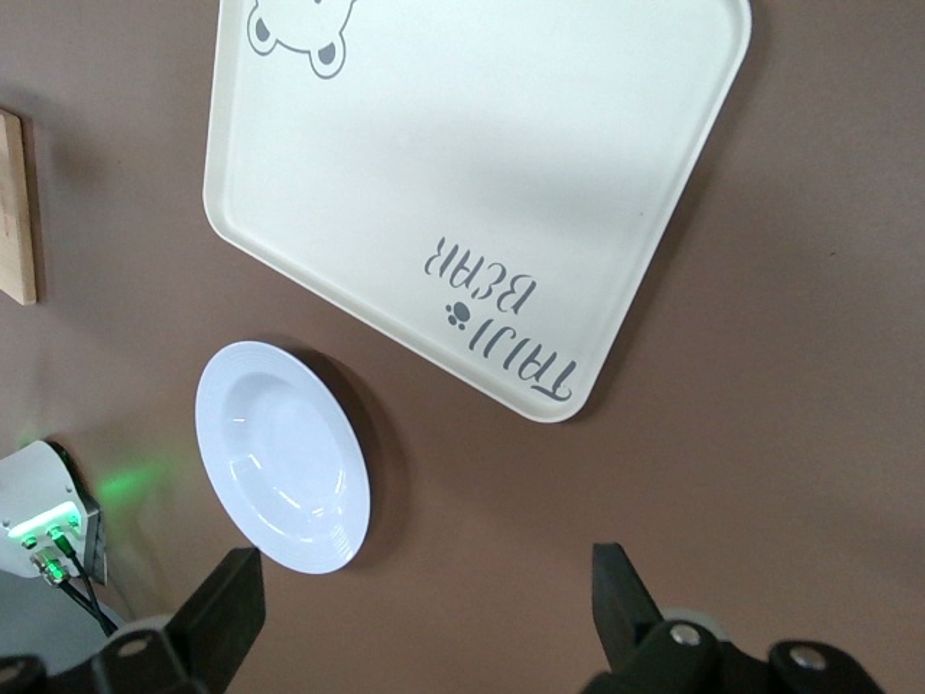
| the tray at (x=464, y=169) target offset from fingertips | Right: 0 in; up: 6 in; forward: 9 in. |
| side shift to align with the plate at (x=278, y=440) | Left: 6 in. |
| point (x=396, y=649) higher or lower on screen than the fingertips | Lower. |
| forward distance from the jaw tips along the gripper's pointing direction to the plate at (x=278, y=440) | 14 in. |
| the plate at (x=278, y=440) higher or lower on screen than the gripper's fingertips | Higher. |
